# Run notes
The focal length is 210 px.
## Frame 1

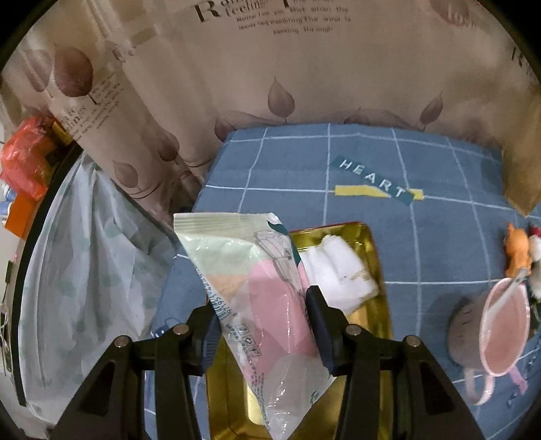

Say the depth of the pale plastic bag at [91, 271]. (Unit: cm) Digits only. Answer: 43.5
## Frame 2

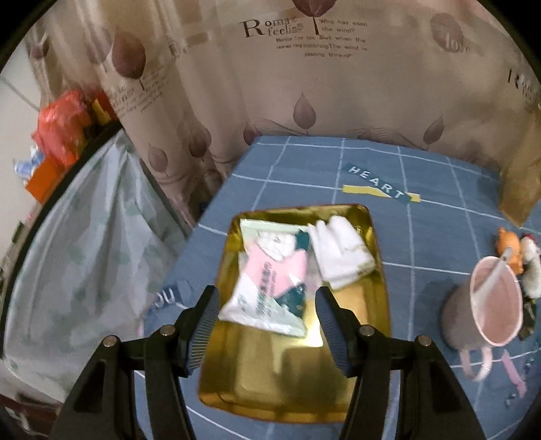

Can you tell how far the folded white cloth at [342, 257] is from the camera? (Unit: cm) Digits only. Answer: 23.0
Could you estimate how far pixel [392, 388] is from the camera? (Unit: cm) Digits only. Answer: 14.5
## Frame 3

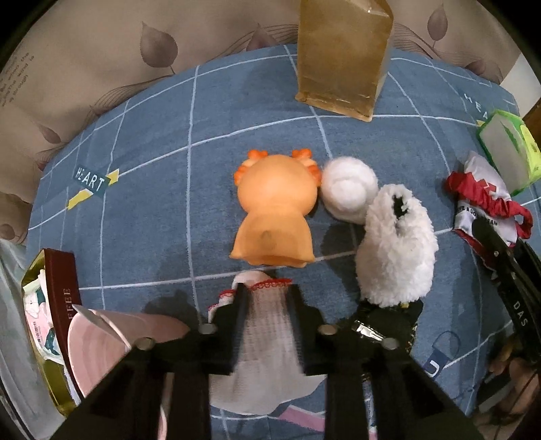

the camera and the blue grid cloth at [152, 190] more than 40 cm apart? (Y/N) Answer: N
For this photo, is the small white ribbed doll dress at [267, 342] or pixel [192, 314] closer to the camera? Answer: small white ribbed doll dress at [267, 342]
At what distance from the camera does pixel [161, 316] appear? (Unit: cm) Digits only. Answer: 14.1
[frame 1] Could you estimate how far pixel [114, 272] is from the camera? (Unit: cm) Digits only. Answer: 50.6
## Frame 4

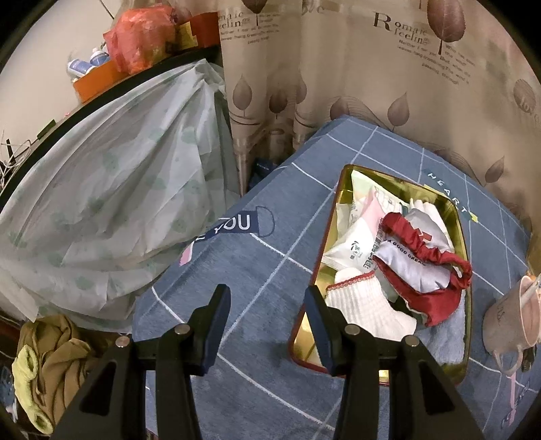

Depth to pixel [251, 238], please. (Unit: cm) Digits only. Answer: 23.9
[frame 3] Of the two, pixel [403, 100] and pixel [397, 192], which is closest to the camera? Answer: pixel [397, 192]
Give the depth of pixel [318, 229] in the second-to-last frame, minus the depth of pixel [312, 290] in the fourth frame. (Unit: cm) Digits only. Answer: 4.0
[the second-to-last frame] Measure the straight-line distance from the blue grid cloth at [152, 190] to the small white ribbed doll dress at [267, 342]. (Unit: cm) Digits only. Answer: 17.1
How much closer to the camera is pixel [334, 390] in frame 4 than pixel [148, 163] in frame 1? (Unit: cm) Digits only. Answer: 30.6
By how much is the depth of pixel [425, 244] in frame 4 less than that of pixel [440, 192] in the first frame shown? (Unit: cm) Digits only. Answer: 7.1
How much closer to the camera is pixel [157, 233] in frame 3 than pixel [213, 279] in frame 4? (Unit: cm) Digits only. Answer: 4.3
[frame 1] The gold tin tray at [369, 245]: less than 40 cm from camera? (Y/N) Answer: Y
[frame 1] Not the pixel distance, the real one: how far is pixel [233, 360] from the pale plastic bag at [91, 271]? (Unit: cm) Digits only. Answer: 52.4
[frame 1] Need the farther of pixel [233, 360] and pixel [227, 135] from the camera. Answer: pixel [227, 135]
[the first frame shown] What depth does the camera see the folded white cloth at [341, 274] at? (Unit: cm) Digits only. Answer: 20.4
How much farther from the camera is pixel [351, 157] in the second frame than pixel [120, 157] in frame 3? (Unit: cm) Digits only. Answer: 16.3
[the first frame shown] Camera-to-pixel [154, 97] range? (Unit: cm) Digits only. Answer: 28.0
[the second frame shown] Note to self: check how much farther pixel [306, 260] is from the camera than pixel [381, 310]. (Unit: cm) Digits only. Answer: 5.9
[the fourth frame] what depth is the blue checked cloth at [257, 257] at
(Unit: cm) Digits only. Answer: 22.7
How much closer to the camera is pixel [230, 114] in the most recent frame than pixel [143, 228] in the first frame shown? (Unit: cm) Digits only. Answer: 10.3
